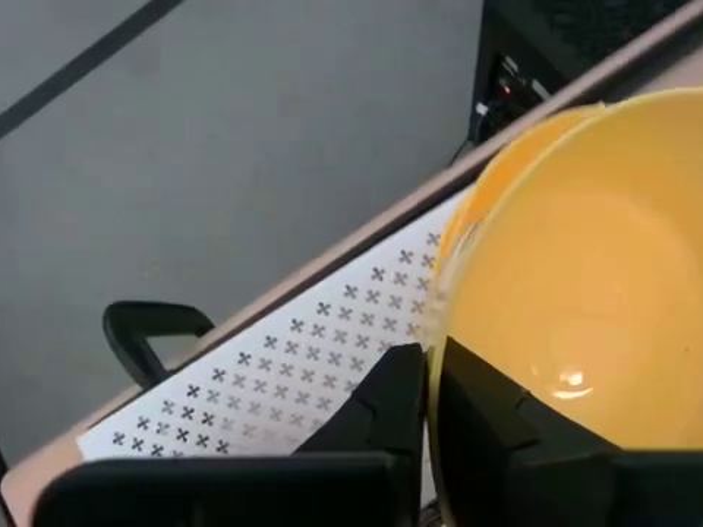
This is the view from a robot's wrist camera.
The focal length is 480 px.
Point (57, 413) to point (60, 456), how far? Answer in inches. 43.2 in.
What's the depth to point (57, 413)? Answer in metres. 1.275 m.
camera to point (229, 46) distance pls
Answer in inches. 53.5 in.
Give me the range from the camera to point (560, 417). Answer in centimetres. 6.5 cm.
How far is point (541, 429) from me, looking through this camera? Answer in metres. 0.062 m.
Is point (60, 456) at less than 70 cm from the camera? Yes.
